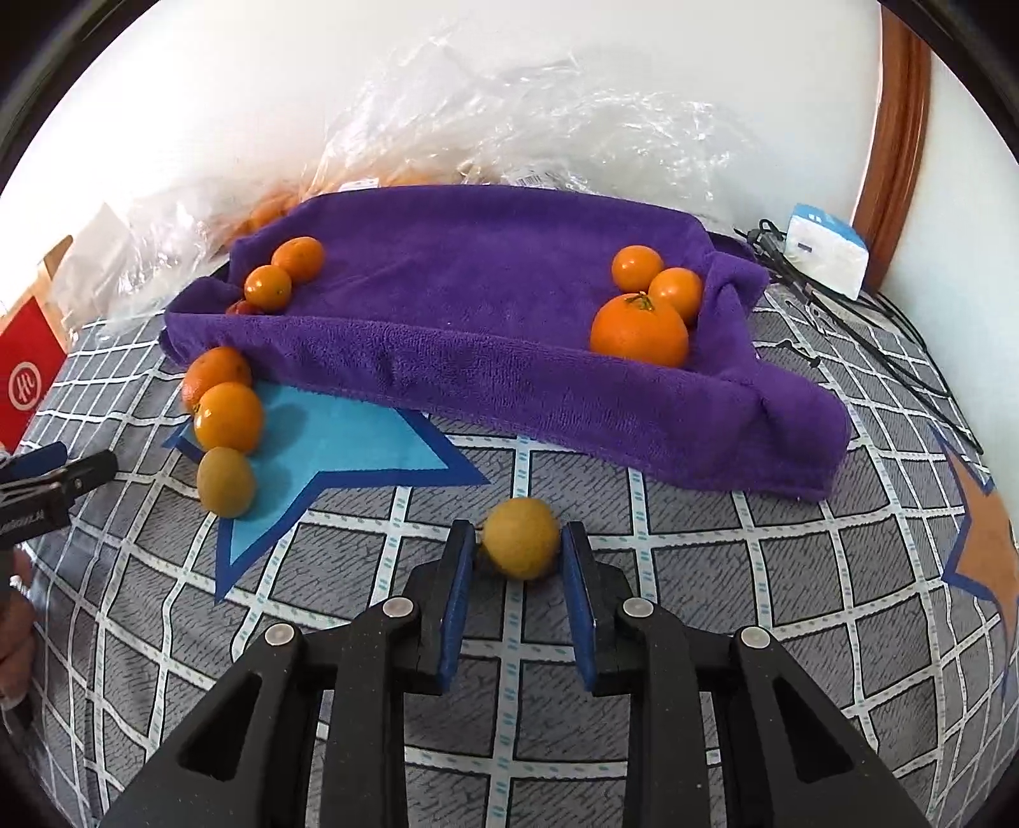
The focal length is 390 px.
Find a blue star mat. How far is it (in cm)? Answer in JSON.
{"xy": [344, 440], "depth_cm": 15.1}
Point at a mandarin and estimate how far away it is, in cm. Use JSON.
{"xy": [228, 418], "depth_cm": 12.7}
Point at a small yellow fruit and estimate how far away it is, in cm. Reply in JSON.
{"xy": [521, 546], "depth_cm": 10.5}
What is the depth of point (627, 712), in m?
0.088
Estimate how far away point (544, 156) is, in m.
0.294
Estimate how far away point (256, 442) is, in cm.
14.0
